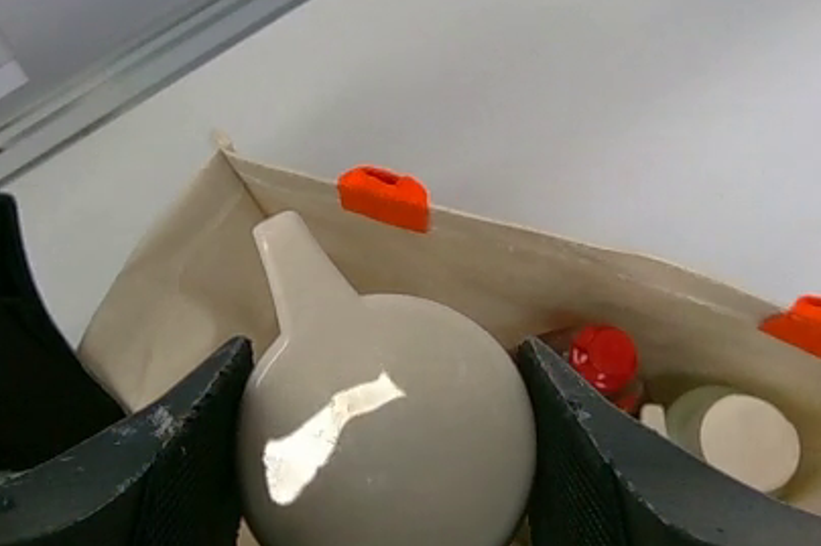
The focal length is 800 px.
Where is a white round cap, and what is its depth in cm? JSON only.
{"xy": [736, 439], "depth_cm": 38.1}
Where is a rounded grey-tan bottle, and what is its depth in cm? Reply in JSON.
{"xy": [389, 500], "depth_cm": 11.9}
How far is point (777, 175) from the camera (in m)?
0.597
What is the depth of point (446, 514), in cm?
11.9
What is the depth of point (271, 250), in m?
0.128
